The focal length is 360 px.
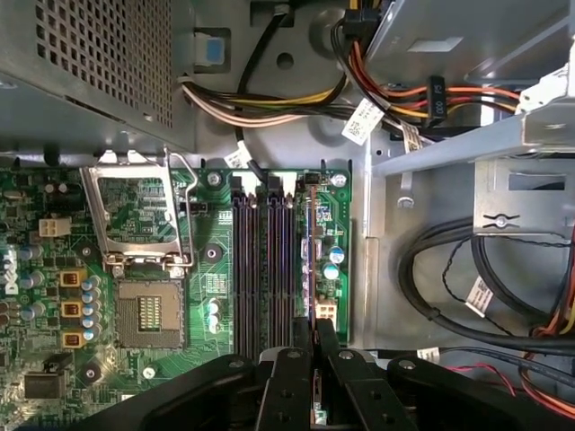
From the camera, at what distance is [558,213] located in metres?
0.162

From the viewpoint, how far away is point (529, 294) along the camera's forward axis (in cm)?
22.0

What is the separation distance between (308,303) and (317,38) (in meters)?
0.156

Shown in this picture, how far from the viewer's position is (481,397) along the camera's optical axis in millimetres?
86

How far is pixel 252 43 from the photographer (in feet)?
0.689

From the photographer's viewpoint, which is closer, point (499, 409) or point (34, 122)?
point (499, 409)

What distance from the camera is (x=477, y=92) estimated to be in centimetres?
18.5

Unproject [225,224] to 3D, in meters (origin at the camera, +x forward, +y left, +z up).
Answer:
(0.208, 0.036, -0.003)

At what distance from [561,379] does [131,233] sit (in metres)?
0.261

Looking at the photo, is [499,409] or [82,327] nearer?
[499,409]

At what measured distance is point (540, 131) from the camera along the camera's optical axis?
0.075 metres

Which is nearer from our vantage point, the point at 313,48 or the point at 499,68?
the point at 499,68

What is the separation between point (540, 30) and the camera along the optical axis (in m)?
0.134

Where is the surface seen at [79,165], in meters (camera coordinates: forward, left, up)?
(0.215, 0.128, 0.033)

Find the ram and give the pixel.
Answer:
[309,268]

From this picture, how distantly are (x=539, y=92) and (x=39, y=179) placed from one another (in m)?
0.242

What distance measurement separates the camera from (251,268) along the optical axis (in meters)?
0.205
